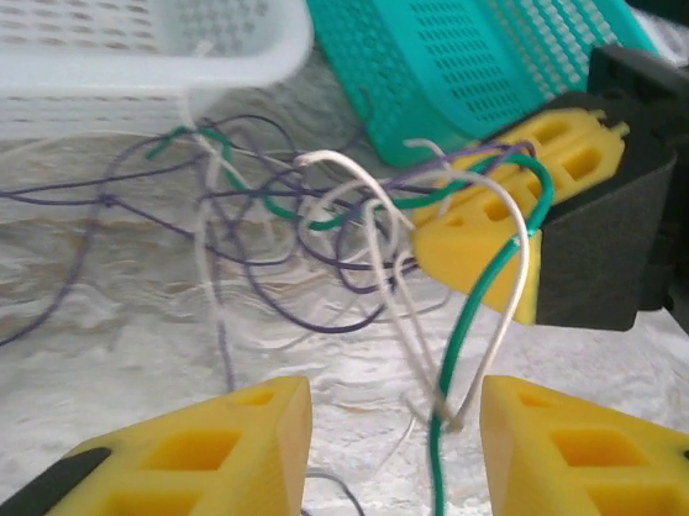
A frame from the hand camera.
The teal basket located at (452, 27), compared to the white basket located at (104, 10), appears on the right side in the image.
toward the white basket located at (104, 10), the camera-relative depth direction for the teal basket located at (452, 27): closer
